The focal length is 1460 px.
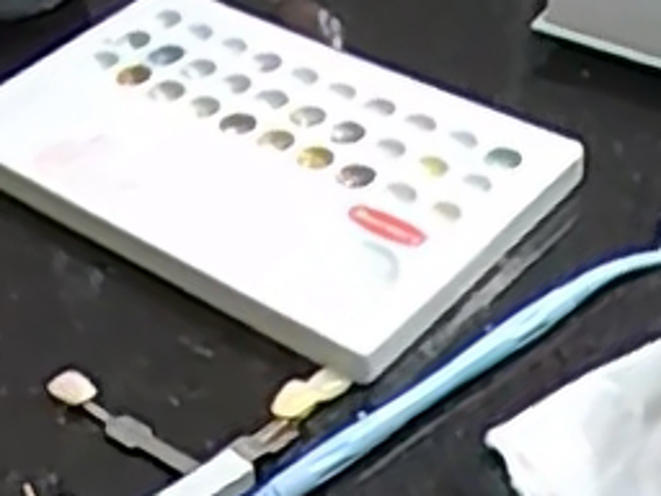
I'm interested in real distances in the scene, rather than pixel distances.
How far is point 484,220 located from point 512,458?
7.3 cm

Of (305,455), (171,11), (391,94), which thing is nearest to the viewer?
(305,455)

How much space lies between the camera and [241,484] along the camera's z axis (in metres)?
0.311

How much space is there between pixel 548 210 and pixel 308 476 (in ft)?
0.342

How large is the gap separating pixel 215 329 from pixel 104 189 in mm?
58

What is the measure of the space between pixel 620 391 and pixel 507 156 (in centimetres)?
8.0

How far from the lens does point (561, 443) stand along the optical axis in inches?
12.41

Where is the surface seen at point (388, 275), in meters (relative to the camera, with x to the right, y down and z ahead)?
(0.014, 0.006, 0.349)

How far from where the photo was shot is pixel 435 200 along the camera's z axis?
1.213 ft

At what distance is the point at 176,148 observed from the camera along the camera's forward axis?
0.394m

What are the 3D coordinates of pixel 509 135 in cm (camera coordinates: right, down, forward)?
(4.7, -3.0, 38.5)

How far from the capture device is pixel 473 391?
334 millimetres

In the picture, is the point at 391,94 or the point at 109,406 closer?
the point at 109,406

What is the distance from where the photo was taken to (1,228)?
490mm

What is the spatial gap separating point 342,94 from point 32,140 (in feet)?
0.285

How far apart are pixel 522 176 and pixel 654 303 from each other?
4.7cm

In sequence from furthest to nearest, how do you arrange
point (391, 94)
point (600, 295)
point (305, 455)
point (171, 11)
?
point (171, 11) > point (391, 94) > point (600, 295) > point (305, 455)

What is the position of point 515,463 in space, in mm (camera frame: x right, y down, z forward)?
(39, 46, 310)

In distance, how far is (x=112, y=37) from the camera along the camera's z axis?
1.446 feet

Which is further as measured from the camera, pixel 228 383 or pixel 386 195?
pixel 386 195

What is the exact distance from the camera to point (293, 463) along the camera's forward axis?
0.316 meters

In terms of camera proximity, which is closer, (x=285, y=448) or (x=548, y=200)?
(x=285, y=448)

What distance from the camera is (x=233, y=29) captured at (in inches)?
17.12
